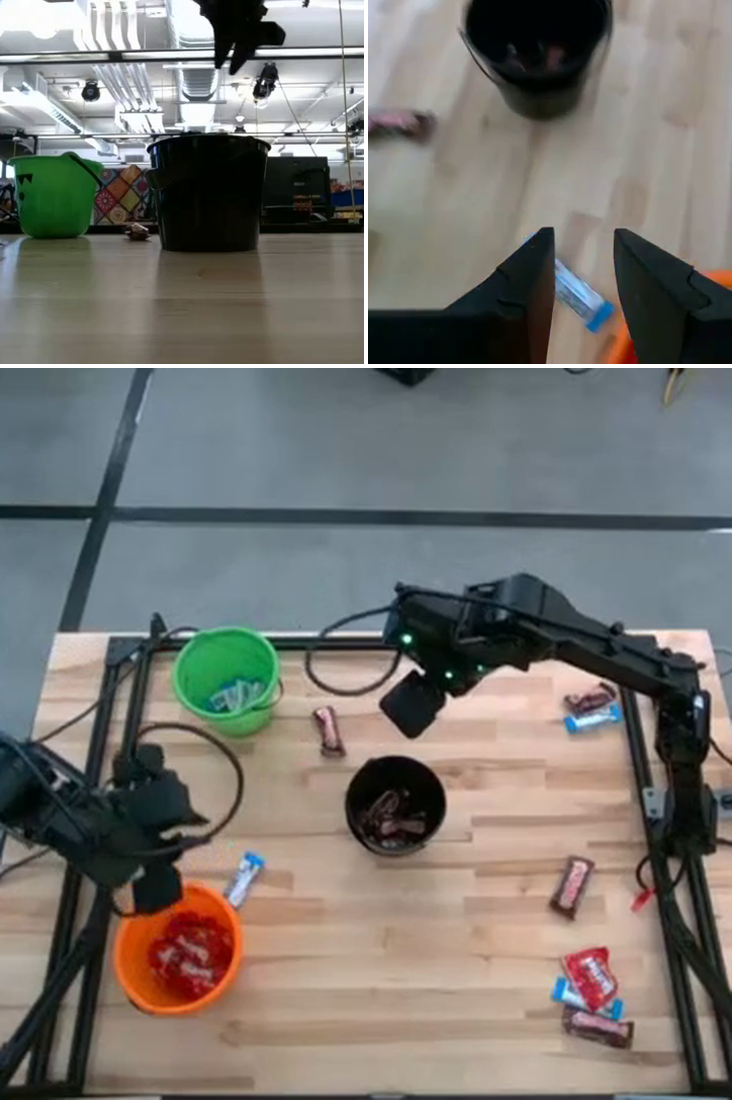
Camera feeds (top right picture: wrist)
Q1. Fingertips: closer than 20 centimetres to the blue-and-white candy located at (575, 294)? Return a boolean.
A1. False

